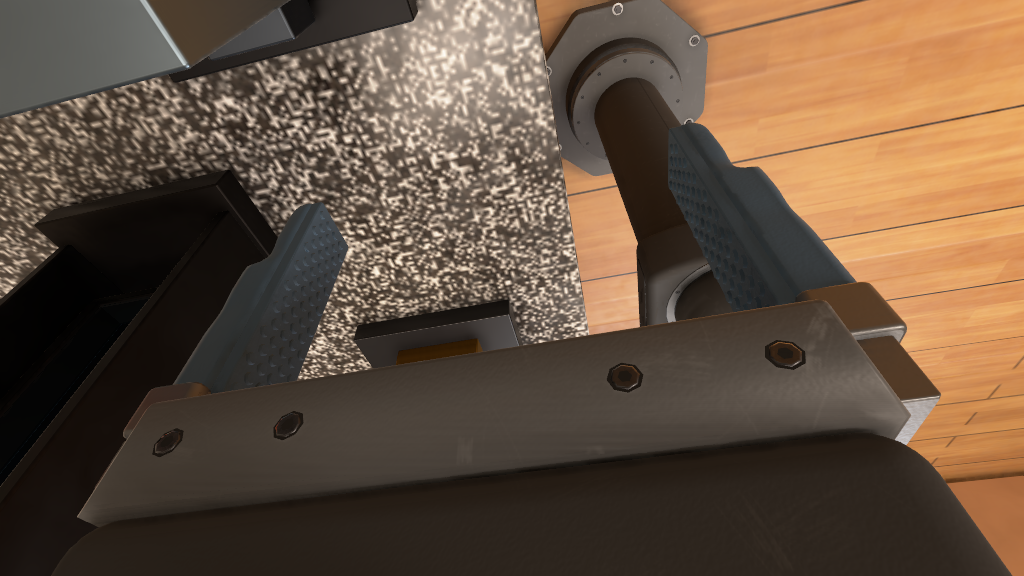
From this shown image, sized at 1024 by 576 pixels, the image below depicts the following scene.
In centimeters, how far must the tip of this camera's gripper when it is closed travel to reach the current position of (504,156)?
27.9

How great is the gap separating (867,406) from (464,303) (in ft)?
1.637

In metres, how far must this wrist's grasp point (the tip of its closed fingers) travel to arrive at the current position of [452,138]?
0.276

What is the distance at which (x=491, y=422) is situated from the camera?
0.205 ft

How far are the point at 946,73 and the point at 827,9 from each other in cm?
43.1

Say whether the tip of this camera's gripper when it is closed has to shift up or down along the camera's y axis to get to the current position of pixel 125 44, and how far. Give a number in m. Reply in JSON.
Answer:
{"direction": "up", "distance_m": 0.047}

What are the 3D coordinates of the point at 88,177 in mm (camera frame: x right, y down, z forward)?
(-388, -101, 423)

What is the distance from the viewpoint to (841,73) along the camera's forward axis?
1.262 m

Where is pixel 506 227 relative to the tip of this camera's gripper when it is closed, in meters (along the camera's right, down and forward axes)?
(0.000, -0.030, 0.319)

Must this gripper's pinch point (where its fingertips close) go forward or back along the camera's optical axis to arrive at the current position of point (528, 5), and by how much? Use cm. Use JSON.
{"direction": "forward", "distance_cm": 18.5}

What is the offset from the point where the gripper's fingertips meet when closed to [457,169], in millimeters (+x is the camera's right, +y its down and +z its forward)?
(-44, -78, 273)

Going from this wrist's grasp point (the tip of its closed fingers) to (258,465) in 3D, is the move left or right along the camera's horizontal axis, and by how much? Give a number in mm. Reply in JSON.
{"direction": "left", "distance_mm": 30}

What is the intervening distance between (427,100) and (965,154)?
1.834 m

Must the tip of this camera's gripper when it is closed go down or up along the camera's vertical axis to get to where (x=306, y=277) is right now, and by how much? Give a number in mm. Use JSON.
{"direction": "down", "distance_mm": 28}

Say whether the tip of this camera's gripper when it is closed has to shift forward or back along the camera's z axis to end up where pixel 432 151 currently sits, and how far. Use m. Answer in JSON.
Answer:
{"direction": "forward", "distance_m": 0.261}

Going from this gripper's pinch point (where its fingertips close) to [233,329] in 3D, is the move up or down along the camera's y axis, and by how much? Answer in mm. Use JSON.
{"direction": "down", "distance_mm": 41}

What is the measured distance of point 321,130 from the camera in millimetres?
397

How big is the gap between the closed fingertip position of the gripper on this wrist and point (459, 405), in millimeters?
98

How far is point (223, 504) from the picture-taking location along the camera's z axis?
0.210ft

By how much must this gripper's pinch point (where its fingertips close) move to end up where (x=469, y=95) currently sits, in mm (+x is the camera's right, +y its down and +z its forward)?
(-29, -127, 228)
